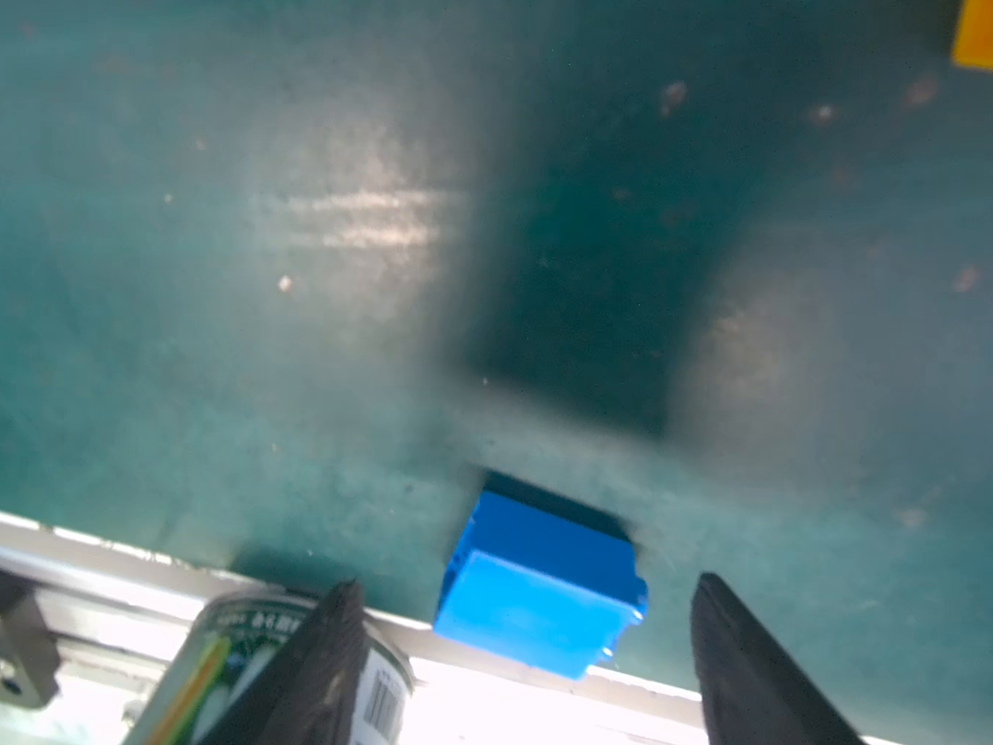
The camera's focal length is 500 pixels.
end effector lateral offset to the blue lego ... Right by 0.8 cm
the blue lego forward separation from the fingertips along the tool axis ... 1.0 cm
